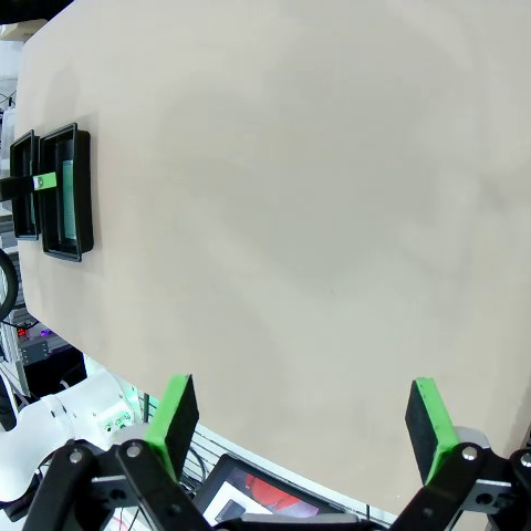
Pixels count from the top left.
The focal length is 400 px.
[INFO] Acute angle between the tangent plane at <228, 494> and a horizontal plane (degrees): 62
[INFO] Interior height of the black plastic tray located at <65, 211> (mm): 27
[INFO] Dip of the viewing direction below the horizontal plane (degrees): 51
